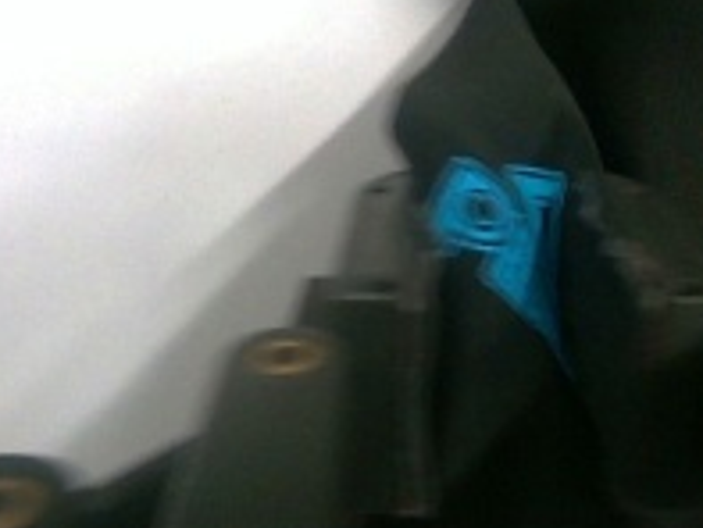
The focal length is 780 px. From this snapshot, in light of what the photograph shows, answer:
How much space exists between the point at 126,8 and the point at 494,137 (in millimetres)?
77

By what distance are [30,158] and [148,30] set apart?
0.106 ft

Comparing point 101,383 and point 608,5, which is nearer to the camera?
point 101,383

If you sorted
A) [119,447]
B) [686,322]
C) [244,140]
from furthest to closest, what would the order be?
[244,140]
[119,447]
[686,322]

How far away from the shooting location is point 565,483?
89mm

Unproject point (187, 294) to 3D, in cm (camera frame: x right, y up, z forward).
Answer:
(-2.5, -0.4, 12.1)

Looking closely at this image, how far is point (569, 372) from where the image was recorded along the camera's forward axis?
92 mm

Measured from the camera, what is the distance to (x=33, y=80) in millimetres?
135

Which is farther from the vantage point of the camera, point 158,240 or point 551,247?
point 158,240

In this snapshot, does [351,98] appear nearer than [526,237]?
No

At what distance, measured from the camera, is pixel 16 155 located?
0.128 metres

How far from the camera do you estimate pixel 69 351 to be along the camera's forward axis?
0.380ft

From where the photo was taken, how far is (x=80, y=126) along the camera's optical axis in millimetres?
132

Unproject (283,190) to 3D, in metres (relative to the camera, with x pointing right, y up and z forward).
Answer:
(-0.011, 0.012, 0.131)

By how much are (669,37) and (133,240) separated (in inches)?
3.81

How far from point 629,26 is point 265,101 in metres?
0.066

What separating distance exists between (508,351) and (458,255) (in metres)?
0.013

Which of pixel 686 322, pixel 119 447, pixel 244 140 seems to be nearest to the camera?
pixel 686 322

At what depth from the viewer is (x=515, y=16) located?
0.130 m

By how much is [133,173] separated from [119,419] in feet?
0.131

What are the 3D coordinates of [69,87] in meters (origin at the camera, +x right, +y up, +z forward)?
(-0.047, 0.030, 0.135)

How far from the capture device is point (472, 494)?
8.9 cm

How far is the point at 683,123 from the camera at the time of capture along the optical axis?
0.409 feet
